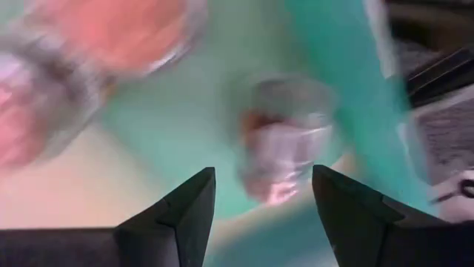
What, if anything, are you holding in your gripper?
Nothing
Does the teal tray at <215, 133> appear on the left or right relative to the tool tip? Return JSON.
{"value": "left"}
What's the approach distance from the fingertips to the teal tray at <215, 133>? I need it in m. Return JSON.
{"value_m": 0.034}
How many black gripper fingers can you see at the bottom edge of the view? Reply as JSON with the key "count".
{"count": 2}
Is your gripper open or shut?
Open
